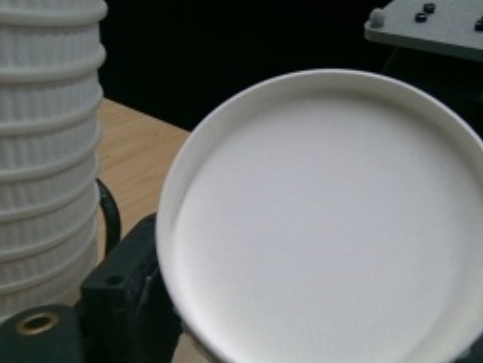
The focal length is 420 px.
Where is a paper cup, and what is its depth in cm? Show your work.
Location: (336, 235)
Edges: (204, 348), (467, 124)
Size in the image = sqrt((467 - 204)^2 + (348 - 124)^2) = 345 px
Real size: about 6.0 cm
Distance = focal length * real size / size in the image = 420 * 6.0 / 345 = 7.3 cm
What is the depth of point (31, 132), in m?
0.120
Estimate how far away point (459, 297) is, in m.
0.067
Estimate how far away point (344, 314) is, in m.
0.068
